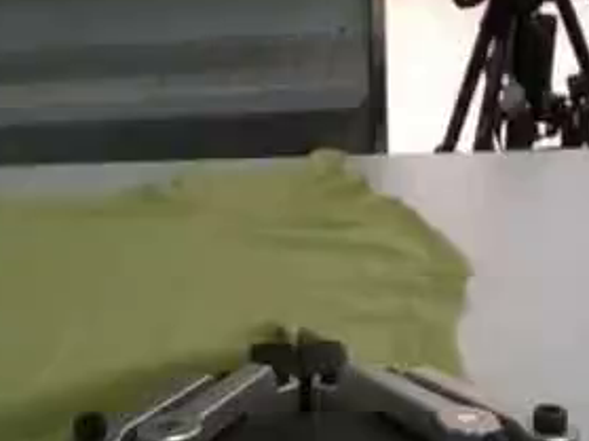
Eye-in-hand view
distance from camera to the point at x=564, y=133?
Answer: 46 inches
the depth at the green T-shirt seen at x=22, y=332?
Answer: 16 inches
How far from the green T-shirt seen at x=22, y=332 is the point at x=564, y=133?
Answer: 39 inches
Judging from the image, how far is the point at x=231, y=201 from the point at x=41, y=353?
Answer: 8 inches
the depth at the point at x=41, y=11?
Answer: 57 inches
